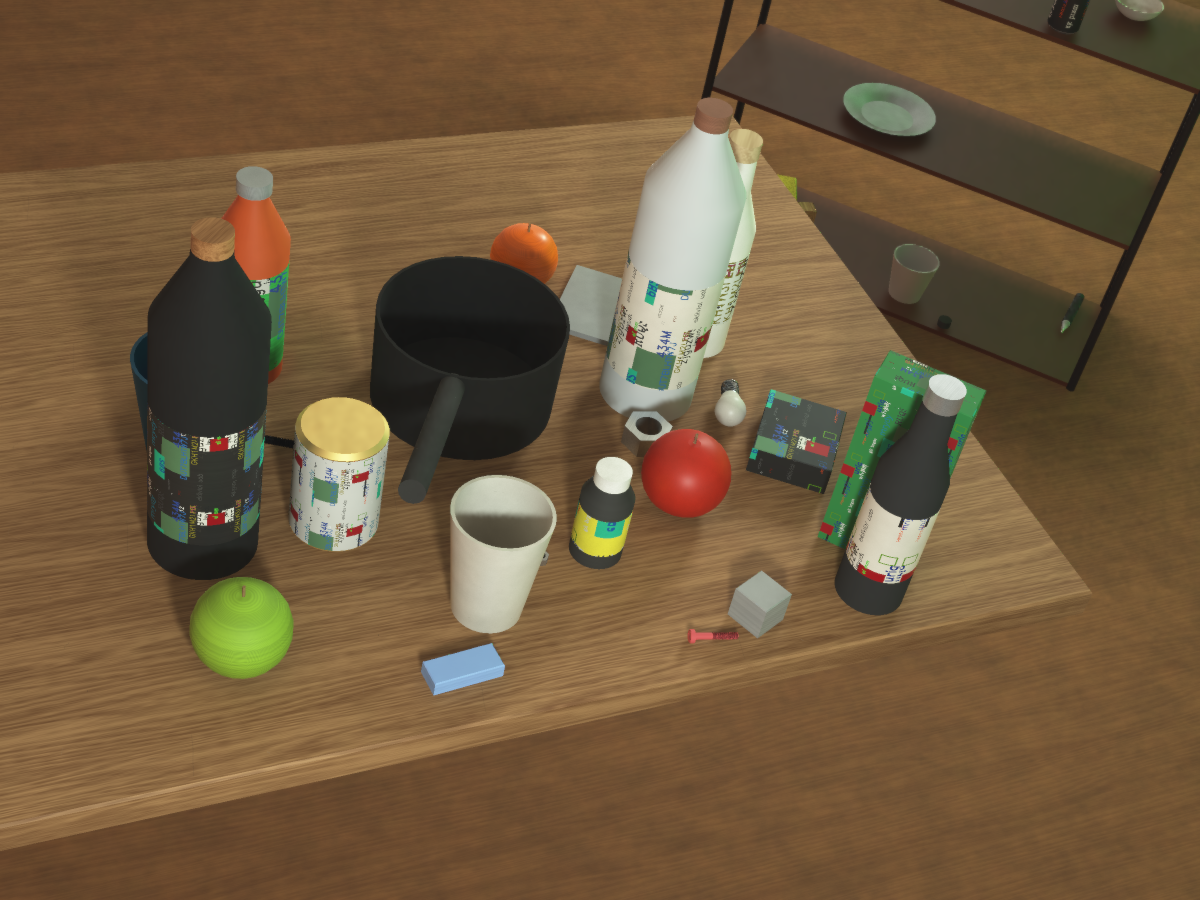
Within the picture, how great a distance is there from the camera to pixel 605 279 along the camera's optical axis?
5.980ft

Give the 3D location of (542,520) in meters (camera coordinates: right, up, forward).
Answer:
(-0.045, -0.055, 1.442)

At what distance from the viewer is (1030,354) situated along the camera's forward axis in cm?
339.3

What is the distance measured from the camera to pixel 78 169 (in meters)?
1.819

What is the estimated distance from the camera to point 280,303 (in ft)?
5.200

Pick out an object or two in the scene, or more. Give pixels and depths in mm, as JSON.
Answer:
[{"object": "bulb", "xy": [730, 404], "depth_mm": 1681}]

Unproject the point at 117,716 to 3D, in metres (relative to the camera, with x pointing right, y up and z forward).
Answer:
(-0.353, -0.195, 1.347)

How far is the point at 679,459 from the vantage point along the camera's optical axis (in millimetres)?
1556

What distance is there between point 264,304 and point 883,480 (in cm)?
50.5

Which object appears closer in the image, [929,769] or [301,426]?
[301,426]

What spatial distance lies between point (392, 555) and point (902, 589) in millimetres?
426

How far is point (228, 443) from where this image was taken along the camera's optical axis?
53.72 inches

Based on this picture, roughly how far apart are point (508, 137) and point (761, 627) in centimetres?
72.3

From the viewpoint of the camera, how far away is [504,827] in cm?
244.3

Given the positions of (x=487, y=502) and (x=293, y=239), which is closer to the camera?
(x=487, y=502)

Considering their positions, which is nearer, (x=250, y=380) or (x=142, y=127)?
(x=250, y=380)

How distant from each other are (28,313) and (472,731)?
59.0cm

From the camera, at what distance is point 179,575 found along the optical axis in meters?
1.455
